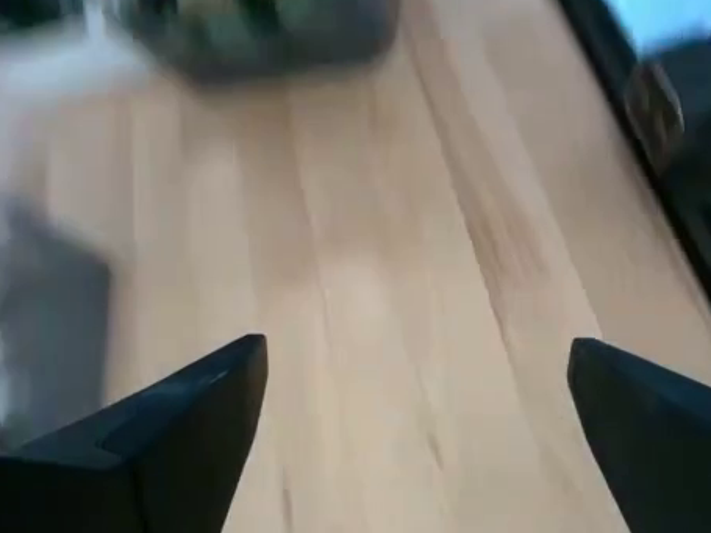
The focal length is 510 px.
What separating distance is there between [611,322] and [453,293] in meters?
0.08

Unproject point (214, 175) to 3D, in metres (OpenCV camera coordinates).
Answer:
(-0.104, -0.067, 0.377)

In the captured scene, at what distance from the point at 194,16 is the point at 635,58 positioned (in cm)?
28.8

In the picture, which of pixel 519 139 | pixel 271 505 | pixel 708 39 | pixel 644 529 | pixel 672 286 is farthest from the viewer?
pixel 519 139

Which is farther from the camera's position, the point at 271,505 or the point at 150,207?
the point at 150,207

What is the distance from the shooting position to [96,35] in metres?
0.44

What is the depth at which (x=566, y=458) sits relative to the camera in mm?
235

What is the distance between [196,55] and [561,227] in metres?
0.29

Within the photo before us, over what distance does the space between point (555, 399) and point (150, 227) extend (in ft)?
0.99

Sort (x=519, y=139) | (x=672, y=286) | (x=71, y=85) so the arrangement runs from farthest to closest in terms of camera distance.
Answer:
(x=71, y=85)
(x=519, y=139)
(x=672, y=286)

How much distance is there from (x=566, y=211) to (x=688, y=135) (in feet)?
0.23

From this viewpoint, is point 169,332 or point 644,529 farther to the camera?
point 169,332

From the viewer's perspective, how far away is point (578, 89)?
30.0cm

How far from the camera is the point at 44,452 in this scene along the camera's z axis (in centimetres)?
6.1

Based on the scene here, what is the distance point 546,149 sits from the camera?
0.965 ft

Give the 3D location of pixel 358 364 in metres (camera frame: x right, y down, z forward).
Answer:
(0.002, 0.056, 0.287)

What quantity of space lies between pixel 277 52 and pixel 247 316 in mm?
191

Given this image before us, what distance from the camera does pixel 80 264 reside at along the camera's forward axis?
0.35m

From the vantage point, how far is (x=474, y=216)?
29.4 centimetres

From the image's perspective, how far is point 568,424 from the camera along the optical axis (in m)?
0.24

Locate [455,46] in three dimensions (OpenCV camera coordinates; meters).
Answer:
(0.068, -0.149, 0.343)

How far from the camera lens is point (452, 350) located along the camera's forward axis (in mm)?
271

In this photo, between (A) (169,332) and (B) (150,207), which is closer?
(A) (169,332)
